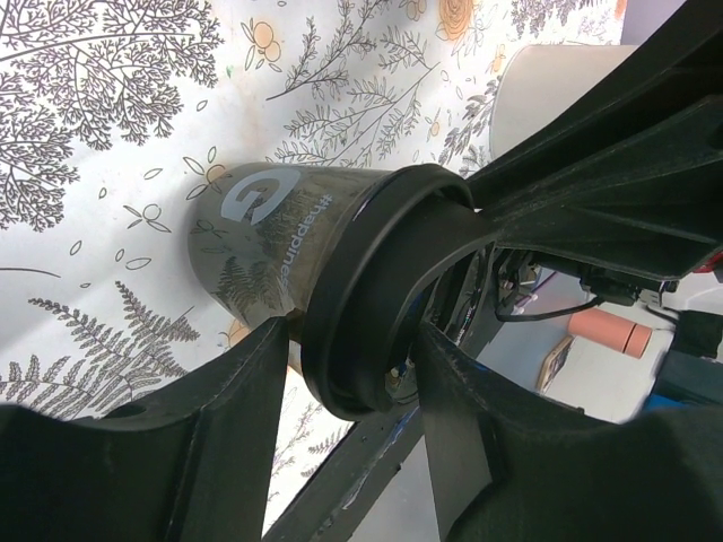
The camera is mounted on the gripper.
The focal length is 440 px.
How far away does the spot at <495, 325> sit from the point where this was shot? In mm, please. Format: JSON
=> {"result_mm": 526}
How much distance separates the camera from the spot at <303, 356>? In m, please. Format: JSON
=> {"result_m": 0.126}
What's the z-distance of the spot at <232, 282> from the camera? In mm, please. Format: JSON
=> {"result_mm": 167}
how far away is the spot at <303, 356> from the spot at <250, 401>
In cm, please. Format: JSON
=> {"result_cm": 3.0}
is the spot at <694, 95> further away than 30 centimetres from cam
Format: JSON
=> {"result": false}
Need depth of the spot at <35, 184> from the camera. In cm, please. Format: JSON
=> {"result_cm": 14.0}
